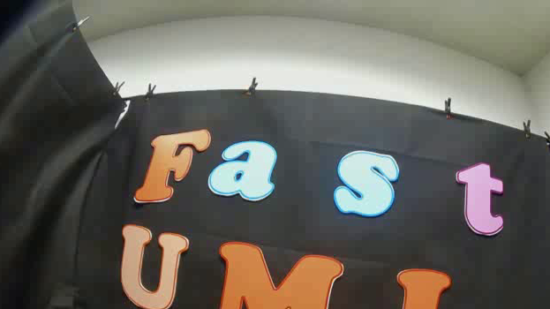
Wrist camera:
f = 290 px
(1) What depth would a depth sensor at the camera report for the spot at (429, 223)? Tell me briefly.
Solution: Close to 75.9 cm.
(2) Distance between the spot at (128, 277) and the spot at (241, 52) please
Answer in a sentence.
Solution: My estimate is 207.3 cm.
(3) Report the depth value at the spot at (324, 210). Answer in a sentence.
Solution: The depth is 84.6 cm.
